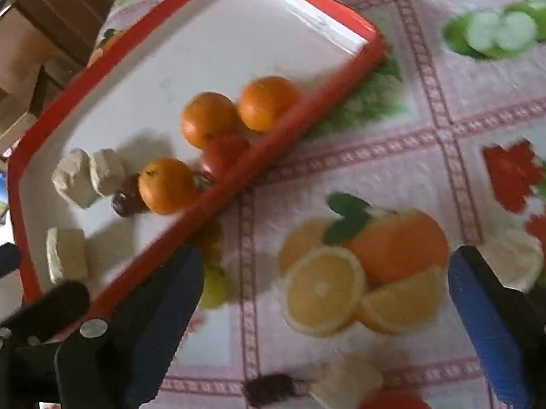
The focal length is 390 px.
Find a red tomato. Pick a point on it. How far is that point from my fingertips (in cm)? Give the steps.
Where the fingertips would meet: at (324, 254), depth ≈ 12.9 cm
Red tomato: at (223, 151), depth ≈ 21.2 cm
Ahead = object depth − fingertip depth = 21.2 − 12.9 = 8.3 cm
Right of the fingertips ≈ -5.5 cm
Down from the fingertips ≈ -3.4 cm
Straight-line distance = √(ahead² + right² + down²) = √(8.3² + (-5.5)² + (-3.4)²) = 10.5 cm
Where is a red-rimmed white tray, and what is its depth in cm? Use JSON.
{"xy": [245, 19], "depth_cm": 30.7}
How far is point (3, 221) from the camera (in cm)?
150.1
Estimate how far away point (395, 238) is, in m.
0.190
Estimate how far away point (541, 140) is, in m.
0.185
